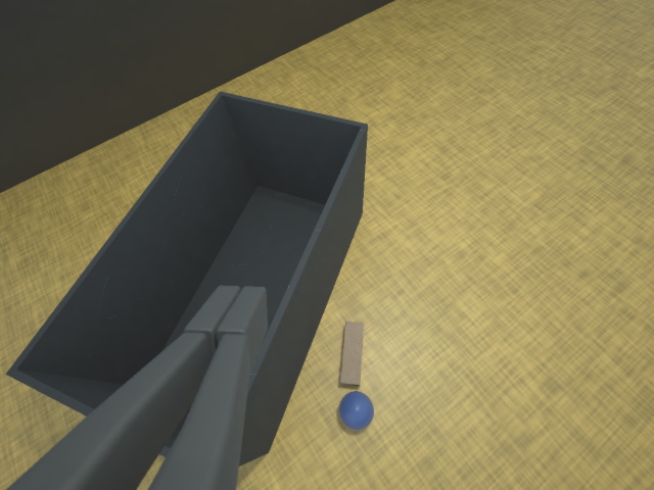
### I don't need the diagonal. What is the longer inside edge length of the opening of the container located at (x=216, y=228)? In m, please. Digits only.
0.352

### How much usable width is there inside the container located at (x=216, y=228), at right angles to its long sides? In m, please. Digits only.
0.186

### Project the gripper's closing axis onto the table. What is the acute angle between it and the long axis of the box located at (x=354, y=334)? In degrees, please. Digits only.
86

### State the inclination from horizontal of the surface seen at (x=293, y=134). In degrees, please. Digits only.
90

